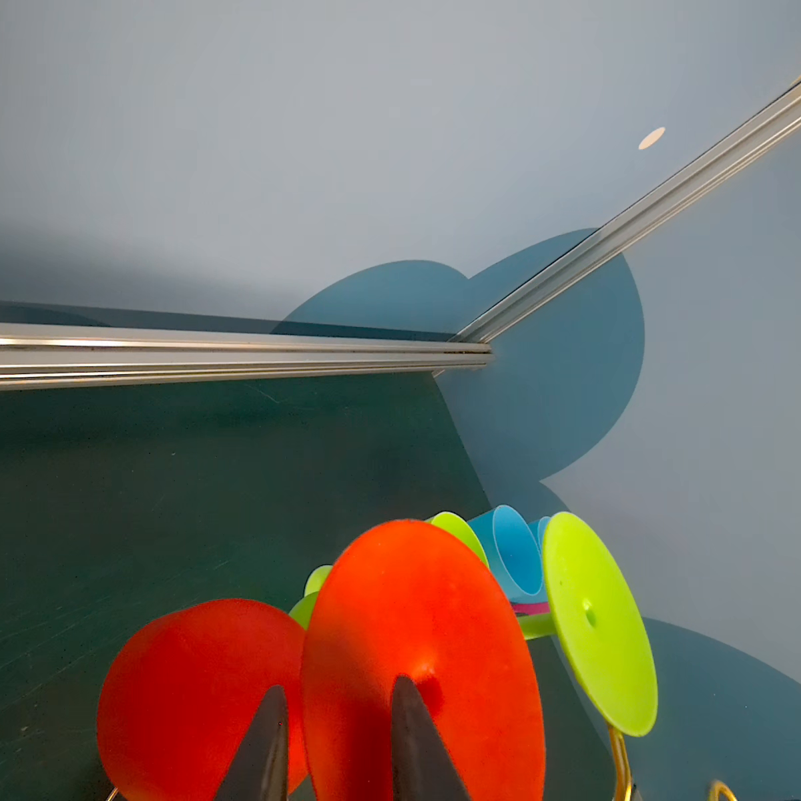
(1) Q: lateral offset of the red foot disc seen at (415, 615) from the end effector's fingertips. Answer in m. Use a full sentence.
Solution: The horizontal offset in the image from the tool tip to the red foot disc seen at (415, 615) is 0.020 m to the right.
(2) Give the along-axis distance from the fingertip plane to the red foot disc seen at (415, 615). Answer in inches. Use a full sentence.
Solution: Projected onto the approach axis, the distance from the fingertips to the red foot disc seen at (415, 615) comes to 0.8 in.
